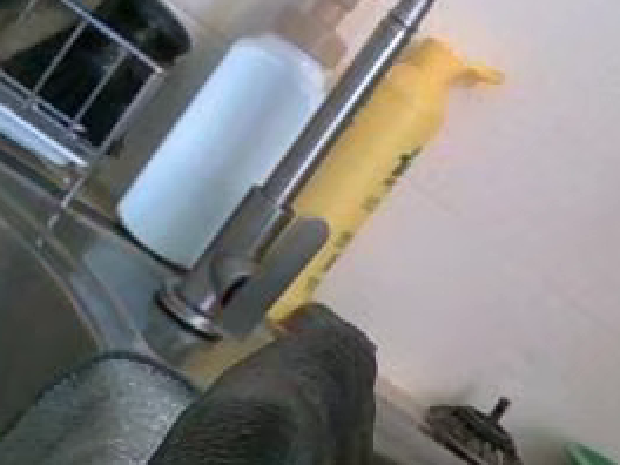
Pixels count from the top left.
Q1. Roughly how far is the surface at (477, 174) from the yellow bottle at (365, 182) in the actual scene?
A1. Approx. 3.7 in

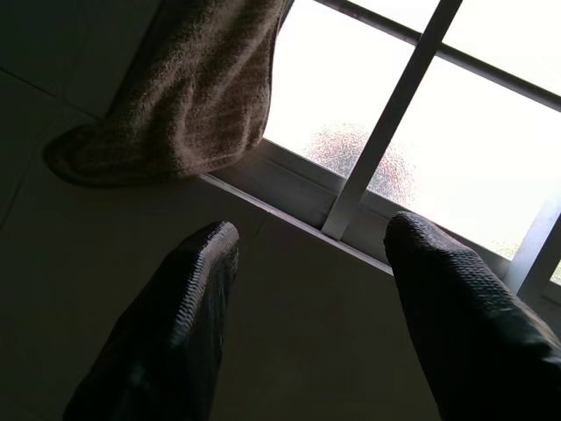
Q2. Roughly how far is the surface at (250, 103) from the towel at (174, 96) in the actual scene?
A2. Approx. 2.9 in

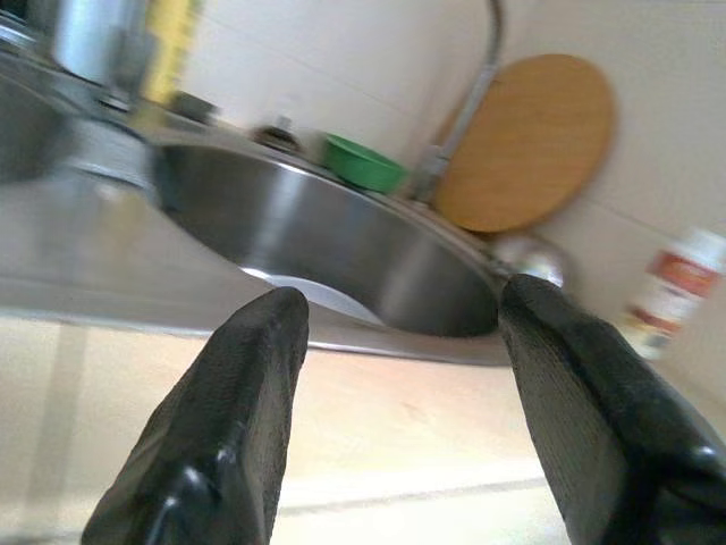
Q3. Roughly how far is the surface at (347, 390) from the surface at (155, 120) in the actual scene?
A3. Approx. 16.8 in

